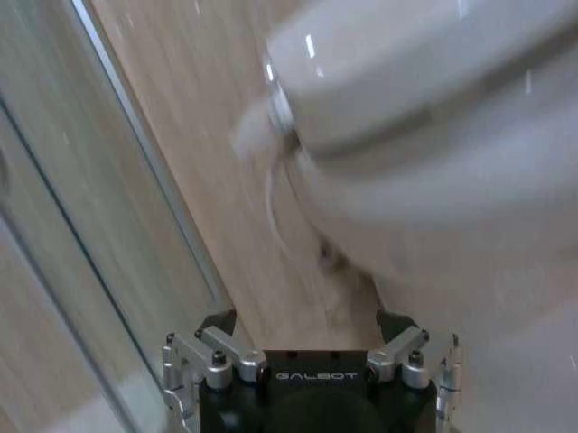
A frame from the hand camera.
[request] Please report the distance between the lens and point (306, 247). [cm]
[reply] 75.9 centimeters.
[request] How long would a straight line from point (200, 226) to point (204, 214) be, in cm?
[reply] My estimate is 2.6 centimeters.
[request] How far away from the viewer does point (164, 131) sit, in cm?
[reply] It's roughly 70.9 centimeters from the lens.
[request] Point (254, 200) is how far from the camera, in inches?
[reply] Roughly 29.2 inches from the viewpoint.
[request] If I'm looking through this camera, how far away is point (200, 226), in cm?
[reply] Roughly 72.8 centimeters from the viewpoint.
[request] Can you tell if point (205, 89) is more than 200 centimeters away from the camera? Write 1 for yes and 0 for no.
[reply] 0
